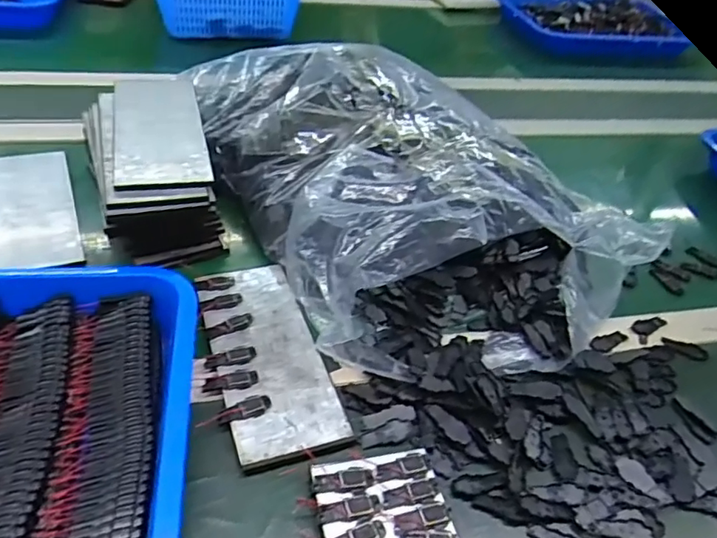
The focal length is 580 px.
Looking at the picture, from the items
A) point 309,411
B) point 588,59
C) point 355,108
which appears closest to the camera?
point 309,411

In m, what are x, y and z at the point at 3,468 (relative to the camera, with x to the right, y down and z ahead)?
(-0.210, 0.118, 0.342)

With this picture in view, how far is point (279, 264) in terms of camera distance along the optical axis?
0.548m

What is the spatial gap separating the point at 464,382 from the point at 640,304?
284 millimetres

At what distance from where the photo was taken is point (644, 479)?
0.406m

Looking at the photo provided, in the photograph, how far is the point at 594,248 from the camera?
0.531 meters

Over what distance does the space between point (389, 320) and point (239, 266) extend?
0.171 m

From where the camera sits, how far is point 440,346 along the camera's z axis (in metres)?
0.485

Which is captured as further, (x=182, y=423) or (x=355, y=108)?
(x=355, y=108)

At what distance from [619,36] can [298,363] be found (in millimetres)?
1021

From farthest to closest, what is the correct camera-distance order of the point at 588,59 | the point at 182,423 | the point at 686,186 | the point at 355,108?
the point at 588,59
the point at 686,186
the point at 355,108
the point at 182,423

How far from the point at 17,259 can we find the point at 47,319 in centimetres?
12.2

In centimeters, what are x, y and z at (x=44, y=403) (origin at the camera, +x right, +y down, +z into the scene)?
(-20.0, 8.6, 37.0)

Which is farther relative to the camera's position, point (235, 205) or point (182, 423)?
point (235, 205)

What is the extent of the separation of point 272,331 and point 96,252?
0.197 metres

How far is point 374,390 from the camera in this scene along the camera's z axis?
0.440 meters

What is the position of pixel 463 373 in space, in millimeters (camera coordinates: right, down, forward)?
(82, 82, 454)

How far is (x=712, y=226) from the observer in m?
0.812

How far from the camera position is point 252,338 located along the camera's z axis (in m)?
0.465

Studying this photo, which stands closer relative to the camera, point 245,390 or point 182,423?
point 182,423

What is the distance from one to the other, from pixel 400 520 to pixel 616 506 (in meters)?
0.152

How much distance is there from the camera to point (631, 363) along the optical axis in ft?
1.616

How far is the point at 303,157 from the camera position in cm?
58.1
